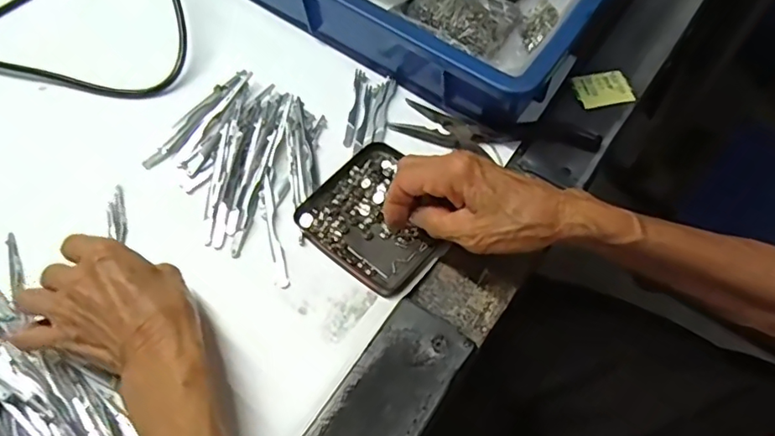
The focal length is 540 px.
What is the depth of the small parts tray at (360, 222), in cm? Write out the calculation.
Endpoints: (334, 173), (422, 270)
Physical size ≈ 9.6 cm
Size in the image = √((422 − 334)² + (270 − 173)²) = 131 px
Distance from the camera = focal length × physical size / size in the image = 540 × 9.6 / 131 = 39.6 cm
